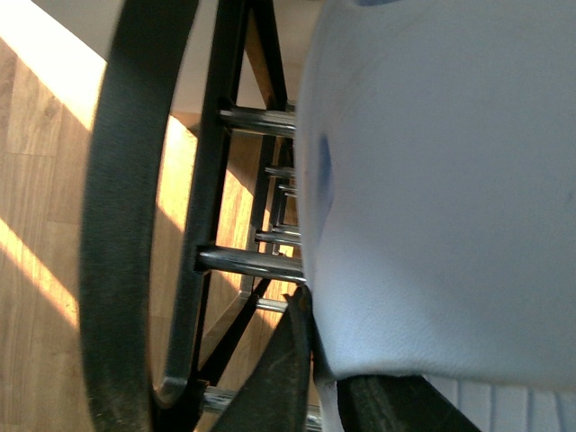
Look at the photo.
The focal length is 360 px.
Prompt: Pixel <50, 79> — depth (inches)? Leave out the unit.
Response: 24.8

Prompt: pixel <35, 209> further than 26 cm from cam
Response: yep

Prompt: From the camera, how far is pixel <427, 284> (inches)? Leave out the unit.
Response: 2.5

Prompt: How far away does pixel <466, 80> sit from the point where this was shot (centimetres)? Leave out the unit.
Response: 7.7

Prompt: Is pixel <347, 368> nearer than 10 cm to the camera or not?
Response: yep

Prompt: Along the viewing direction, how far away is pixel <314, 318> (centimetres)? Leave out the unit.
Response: 7.9

